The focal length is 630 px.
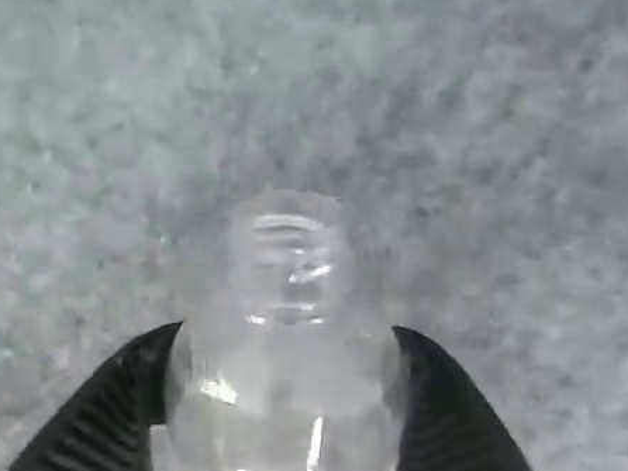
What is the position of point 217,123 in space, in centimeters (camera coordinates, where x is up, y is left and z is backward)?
(2.2, 1.9, -12.6)

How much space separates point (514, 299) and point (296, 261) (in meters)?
0.052

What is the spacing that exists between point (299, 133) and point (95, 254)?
2.05 inches

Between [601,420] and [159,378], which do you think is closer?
[159,378]

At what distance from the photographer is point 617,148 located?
12.8 centimetres

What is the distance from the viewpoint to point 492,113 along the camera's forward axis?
0.126 meters

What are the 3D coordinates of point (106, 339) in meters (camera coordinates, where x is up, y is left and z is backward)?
(-0.024, 0.048, -0.146)

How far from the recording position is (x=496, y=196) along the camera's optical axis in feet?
0.435

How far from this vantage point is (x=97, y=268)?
0.139 meters

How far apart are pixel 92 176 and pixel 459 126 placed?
0.075m

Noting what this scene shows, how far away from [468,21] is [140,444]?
0.305ft

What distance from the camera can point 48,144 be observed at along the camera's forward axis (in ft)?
0.421

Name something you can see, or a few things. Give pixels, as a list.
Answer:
- clear bottle [289, 286]

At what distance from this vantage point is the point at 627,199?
5.22 inches

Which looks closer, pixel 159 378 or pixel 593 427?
pixel 159 378

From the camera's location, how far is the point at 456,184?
5.17 inches

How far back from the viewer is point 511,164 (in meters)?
0.130
